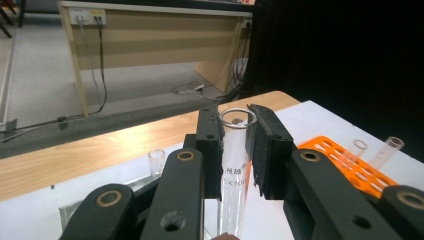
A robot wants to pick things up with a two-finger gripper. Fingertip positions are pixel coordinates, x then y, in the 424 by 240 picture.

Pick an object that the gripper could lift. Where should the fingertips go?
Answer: [[333, 154], [365, 170]]

